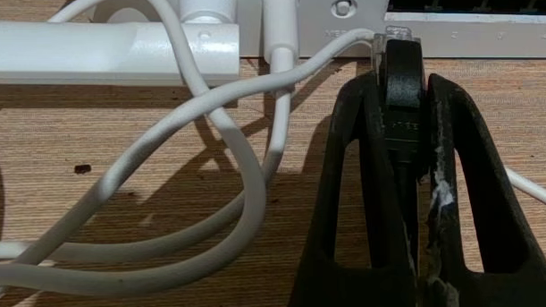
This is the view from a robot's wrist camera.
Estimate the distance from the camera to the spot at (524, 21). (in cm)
approx. 14.9 cm

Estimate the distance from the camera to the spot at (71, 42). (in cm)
approx. 12.6 cm

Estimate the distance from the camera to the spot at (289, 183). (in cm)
approx. 13.8 cm

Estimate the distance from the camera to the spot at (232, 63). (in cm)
approx. 12.5 cm

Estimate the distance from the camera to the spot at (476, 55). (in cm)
approx. 15.9 cm

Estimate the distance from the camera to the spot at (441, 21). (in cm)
approx. 14.8 cm

